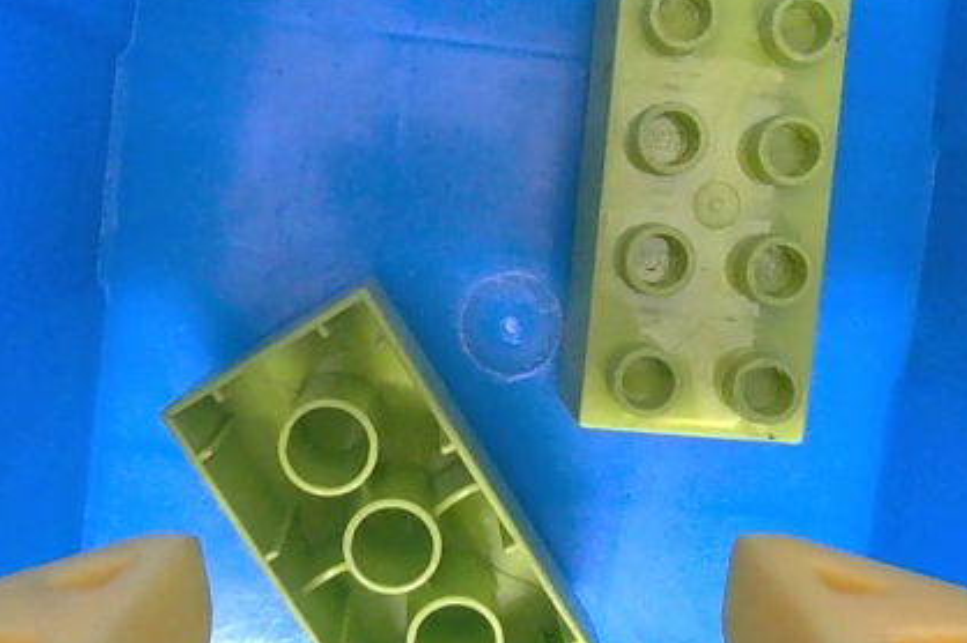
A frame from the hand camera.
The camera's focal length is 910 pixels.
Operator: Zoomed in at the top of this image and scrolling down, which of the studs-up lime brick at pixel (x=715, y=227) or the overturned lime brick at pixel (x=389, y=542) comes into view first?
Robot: The studs-up lime brick
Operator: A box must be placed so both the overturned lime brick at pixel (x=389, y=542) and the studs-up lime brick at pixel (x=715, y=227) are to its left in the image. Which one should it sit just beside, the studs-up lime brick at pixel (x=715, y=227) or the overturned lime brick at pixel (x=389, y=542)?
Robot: The studs-up lime brick
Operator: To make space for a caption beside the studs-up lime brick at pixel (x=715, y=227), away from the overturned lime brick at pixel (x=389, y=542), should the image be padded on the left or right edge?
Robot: Right
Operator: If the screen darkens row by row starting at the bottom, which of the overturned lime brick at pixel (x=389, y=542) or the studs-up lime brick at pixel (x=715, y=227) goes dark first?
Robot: The overturned lime brick
